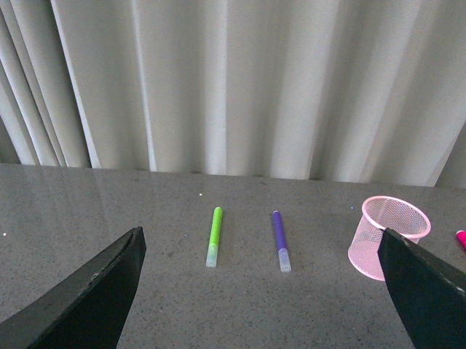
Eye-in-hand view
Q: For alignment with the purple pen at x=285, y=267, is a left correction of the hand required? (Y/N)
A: N.
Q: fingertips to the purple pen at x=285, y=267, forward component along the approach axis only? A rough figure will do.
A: Around 9 in forward.
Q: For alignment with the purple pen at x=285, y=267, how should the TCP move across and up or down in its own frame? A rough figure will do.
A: Go 3 in right and 10 in down.
